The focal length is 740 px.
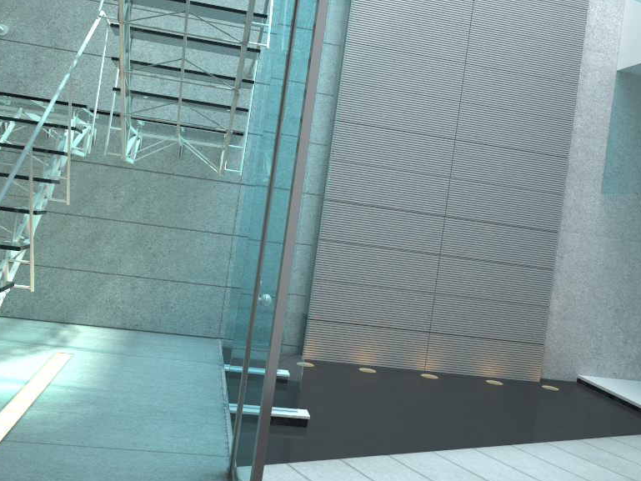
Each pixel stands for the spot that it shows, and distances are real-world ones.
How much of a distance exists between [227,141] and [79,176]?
161 cm

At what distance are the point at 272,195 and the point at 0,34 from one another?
363 centimetres

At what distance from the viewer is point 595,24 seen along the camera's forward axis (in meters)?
6.18

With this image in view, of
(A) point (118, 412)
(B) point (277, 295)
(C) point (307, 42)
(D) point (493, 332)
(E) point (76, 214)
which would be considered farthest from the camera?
(D) point (493, 332)

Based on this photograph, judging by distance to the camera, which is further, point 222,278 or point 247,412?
point 222,278

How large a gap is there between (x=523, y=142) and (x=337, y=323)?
2.11 meters

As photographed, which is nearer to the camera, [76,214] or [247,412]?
[247,412]

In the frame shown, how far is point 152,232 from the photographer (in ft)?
18.7

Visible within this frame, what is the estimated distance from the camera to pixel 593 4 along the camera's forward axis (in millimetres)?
6169

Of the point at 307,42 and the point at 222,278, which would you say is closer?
the point at 307,42

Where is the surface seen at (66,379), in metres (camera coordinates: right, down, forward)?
(-1.36, 0.74, 4.09)

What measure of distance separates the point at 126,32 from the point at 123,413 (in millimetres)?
1950

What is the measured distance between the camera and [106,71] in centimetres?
557

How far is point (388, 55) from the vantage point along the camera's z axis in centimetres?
572

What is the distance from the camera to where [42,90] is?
5.51m

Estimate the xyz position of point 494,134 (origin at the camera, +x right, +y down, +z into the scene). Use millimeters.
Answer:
(1414, -858, 5906)

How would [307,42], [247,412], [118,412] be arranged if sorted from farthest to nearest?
1. [118,412]
2. [247,412]
3. [307,42]

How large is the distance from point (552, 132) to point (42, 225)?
13.3 feet

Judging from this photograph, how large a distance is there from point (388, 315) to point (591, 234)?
1.95 meters

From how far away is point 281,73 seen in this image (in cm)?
324

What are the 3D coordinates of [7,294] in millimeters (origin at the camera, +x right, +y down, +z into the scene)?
(-2299, 393, 5562)

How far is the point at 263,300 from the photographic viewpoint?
2607 millimetres

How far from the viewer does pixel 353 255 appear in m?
5.77
